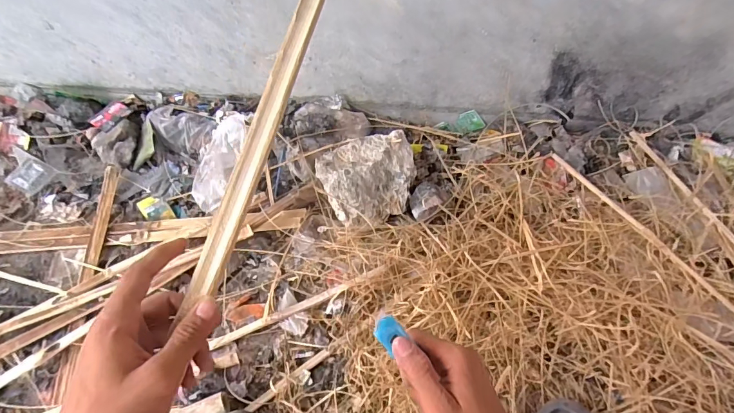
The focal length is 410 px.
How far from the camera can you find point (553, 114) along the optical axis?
1054 millimetres

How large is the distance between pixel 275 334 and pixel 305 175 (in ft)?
1.22

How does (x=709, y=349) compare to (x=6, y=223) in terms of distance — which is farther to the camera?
(x=6, y=223)

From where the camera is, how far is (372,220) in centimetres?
89.5

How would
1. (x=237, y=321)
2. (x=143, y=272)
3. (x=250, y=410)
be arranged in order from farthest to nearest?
(x=237, y=321) → (x=250, y=410) → (x=143, y=272)

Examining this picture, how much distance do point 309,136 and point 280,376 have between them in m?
0.54

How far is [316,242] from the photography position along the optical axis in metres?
0.85

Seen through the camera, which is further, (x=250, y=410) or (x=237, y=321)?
(x=237, y=321)

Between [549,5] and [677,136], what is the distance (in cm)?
54.3

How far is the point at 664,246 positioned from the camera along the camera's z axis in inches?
34.18

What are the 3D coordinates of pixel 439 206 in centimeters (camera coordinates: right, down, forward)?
(15.3, -0.1, 86.6)

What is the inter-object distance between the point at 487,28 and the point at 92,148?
973mm

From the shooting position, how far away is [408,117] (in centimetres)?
108.8

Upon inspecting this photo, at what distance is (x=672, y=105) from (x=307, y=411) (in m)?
1.07

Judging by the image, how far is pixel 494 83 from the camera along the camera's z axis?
992mm

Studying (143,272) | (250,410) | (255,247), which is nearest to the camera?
(143,272)

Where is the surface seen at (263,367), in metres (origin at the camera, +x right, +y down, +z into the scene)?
(-0.189, 0.293, 0.743)

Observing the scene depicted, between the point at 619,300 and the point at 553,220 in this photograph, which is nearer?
the point at 619,300

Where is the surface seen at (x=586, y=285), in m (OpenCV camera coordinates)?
(0.436, 0.158, 0.813)

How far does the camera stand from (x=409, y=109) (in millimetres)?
1071

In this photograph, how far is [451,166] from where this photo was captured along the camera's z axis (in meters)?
0.97

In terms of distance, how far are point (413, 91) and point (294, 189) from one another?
14.93 inches

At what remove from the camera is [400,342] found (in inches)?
13.45
